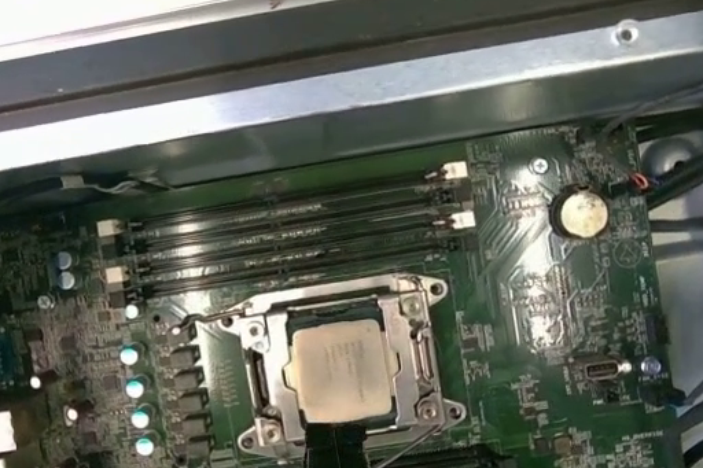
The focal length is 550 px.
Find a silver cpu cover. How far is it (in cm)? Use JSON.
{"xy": [339, 352], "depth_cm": 23.5}
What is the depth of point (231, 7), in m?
0.269
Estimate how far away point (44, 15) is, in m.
0.270
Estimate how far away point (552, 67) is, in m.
0.092
